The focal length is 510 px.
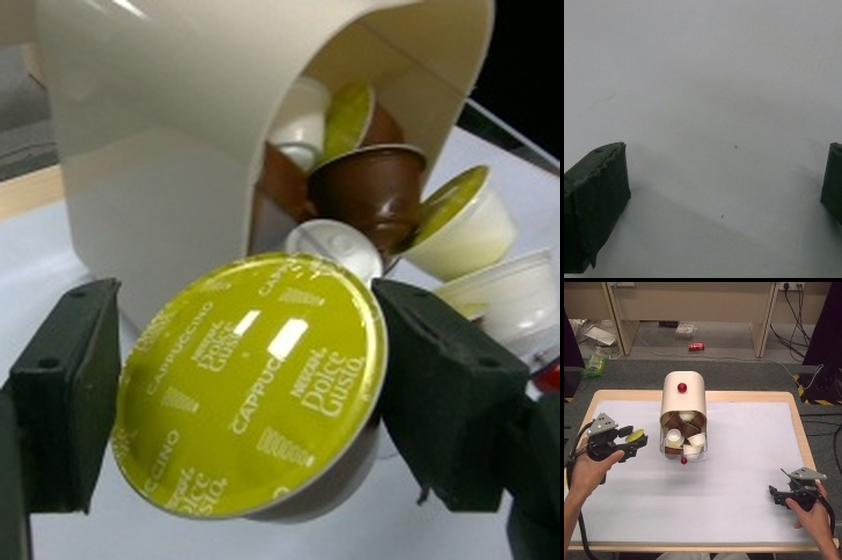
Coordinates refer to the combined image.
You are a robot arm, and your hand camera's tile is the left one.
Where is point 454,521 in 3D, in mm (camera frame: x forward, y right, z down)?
(268, 85, 121)

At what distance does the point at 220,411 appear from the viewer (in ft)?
0.274

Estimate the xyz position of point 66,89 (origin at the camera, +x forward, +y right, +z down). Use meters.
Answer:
(0.229, -0.102, -0.091)

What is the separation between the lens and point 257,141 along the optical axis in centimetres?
14.9

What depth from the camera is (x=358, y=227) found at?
0.209 m

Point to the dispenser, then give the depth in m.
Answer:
(173, 141), 0.181 m

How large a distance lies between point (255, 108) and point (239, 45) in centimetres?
2.2

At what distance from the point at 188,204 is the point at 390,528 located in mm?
188

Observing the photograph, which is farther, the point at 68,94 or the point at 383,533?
the point at 383,533

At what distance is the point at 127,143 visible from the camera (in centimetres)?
20.7

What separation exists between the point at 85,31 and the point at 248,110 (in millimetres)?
98

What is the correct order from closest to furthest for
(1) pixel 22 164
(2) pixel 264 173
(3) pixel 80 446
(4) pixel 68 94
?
(3) pixel 80 446, (2) pixel 264 173, (4) pixel 68 94, (1) pixel 22 164

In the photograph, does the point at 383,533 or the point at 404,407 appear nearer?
the point at 404,407

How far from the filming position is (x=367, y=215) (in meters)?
0.208

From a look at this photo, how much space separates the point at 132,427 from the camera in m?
0.088

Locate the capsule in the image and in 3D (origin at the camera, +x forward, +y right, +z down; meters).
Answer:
[251,379], at (0.085, -0.005, 0.017)

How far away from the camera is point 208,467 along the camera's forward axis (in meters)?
0.079

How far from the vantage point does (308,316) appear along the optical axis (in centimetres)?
9.0

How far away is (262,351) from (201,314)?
0.016 metres
